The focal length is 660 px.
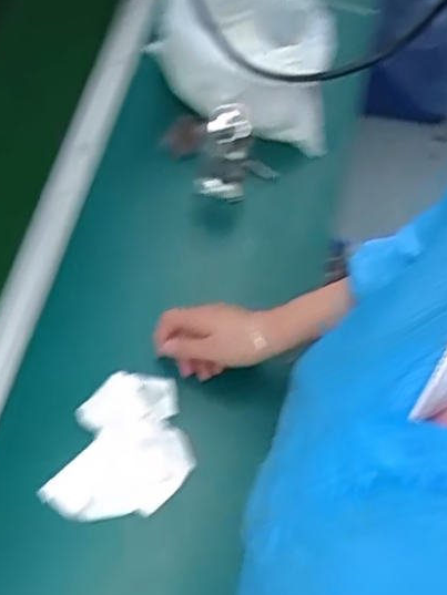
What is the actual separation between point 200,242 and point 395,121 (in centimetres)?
95.1

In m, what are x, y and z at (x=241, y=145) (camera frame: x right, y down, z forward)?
(0.019, -0.160, 0.719)

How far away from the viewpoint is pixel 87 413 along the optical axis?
0.660 m

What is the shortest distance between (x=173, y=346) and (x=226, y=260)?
177 millimetres

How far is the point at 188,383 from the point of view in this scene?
0.701m

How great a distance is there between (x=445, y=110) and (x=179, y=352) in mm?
1229

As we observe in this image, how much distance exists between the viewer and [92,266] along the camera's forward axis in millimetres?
831

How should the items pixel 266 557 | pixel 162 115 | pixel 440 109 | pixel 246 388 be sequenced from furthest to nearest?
pixel 440 109, pixel 162 115, pixel 246 388, pixel 266 557

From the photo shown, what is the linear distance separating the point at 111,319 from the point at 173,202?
0.173m

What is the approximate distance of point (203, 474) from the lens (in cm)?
75.3

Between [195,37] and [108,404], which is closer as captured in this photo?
[108,404]

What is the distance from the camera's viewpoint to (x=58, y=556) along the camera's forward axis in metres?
0.684

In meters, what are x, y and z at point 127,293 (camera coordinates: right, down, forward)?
(-0.126, -0.005, 0.864)

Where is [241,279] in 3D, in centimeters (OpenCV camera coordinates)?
(2.2, -2.1, 82.3)

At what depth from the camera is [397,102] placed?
1.554 metres

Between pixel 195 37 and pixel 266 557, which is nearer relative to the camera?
pixel 266 557

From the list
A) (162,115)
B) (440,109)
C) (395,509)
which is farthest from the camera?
(440,109)

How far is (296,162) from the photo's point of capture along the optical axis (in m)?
0.804

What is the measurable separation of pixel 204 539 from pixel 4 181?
3.176 ft

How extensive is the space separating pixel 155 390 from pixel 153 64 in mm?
399

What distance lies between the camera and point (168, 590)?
727 mm

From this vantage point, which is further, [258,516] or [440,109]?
[440,109]

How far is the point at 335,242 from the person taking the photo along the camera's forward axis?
34.86 inches
